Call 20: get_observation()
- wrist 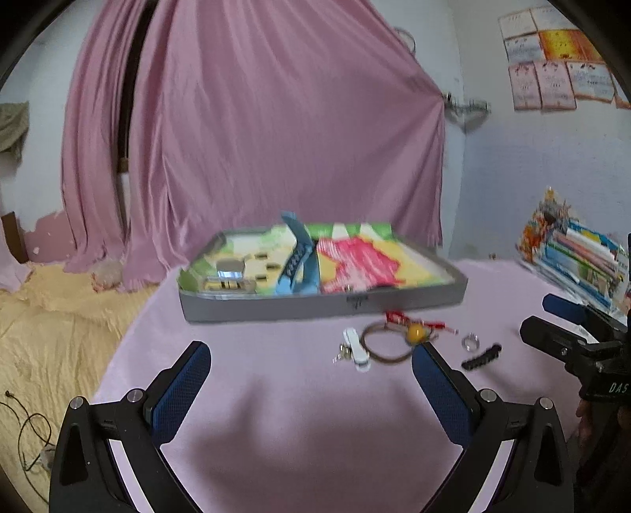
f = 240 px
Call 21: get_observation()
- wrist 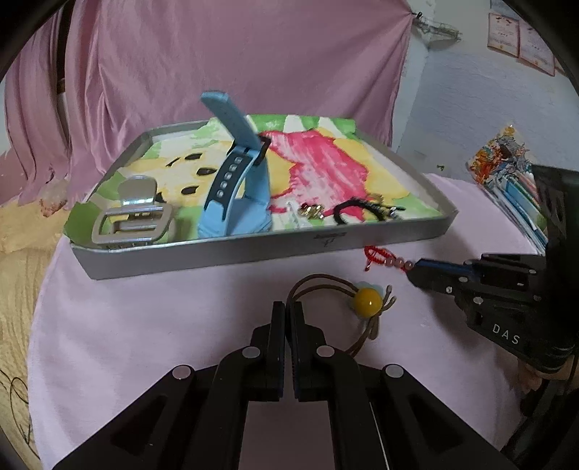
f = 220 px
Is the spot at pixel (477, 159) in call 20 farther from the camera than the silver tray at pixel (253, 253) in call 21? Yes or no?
yes
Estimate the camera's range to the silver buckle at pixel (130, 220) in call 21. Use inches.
5.4 inches
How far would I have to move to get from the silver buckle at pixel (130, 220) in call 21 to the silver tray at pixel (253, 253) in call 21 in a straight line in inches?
3.9 inches
